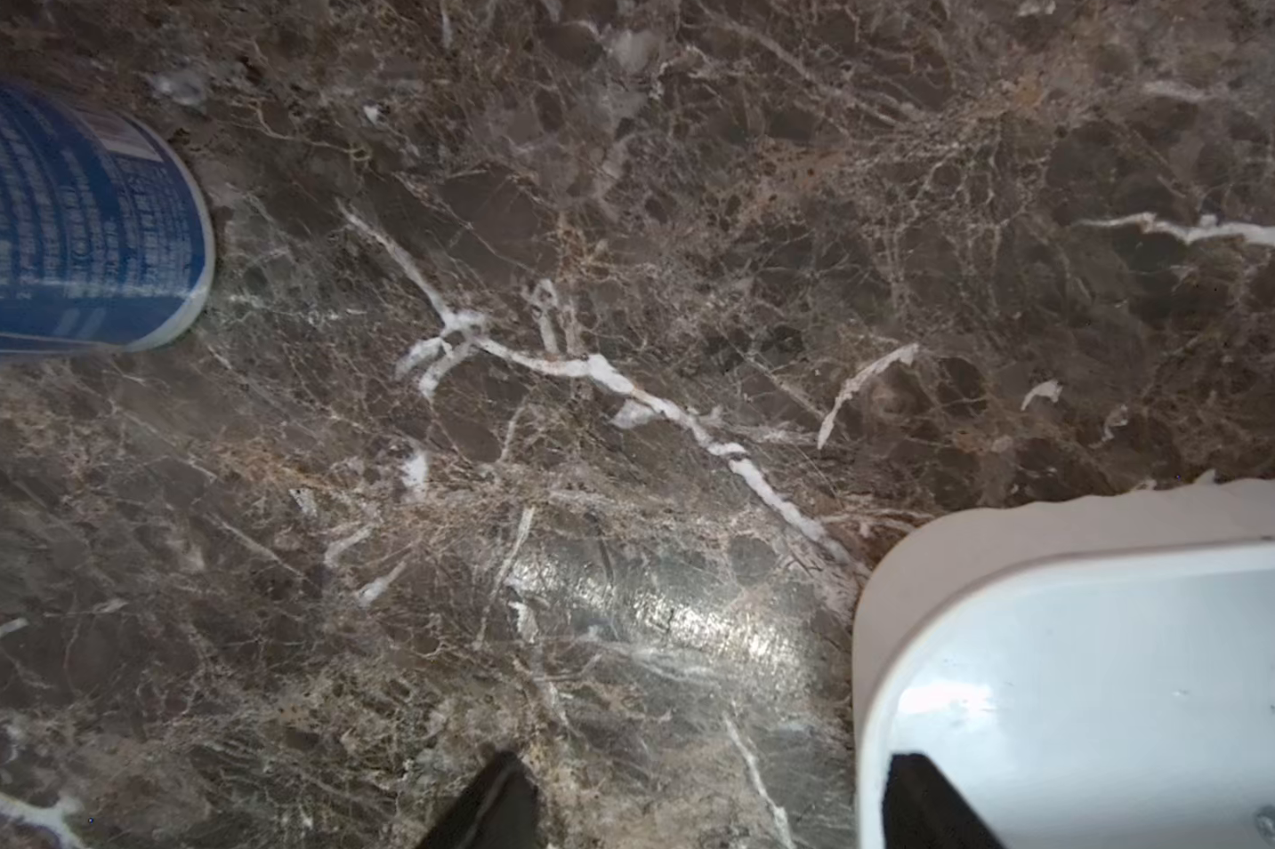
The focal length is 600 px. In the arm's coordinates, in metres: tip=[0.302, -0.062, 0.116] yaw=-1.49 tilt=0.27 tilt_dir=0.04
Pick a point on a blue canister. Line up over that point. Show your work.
Blue canister: pixel (44, 230)
Spot straight below the gripper: (708, 541)
Gap right in the image ≈ -0.148 m
Gap up in the image ≈ 0.087 m
Image right, in the arm's axes = (cos(yaw), sin(yaw)) = (cos(-1.49), sin(-1.49)) = (0.081, -0.997)
Image up, in the arm's axes = (-sin(yaw), cos(yaw)) = (0.997, 0.081)
Move = gap right · image right + gap up · image up = -0.148 · (0.081, -0.997) + 0.087 · (0.997, 0.081) = (0.075, 0.155) m
Target = tip + move = (0.302, -0.062) + (0.075, 0.155) = (0.377, 0.093) m
Distance to move = √(0.075² + 0.155²) = 0.172 m
Lined up to begin with (within 0.02 m)? 0.172 ≥ 0.02, so no
